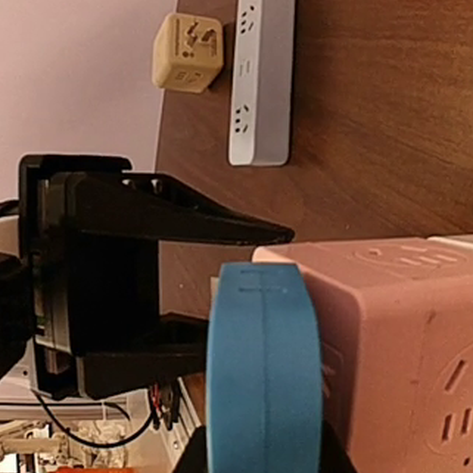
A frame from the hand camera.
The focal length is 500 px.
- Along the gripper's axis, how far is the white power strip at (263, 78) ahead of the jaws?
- 251 mm
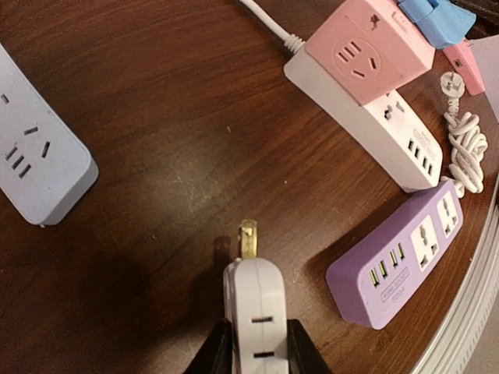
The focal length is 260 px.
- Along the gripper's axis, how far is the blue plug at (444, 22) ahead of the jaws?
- 73 mm
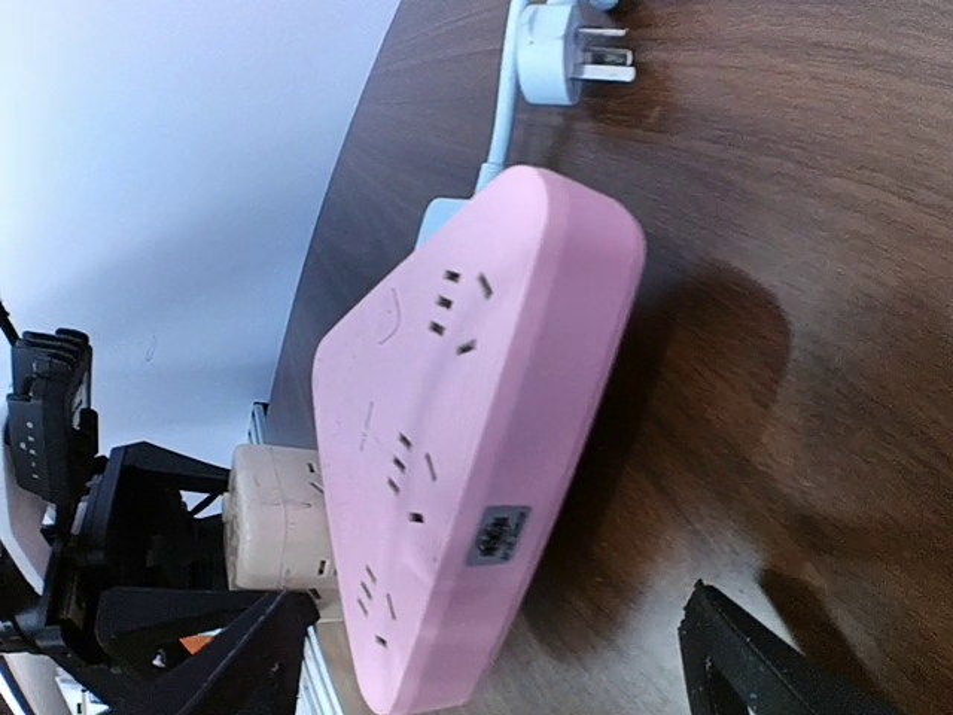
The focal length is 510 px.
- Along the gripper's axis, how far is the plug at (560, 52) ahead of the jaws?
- 106 mm
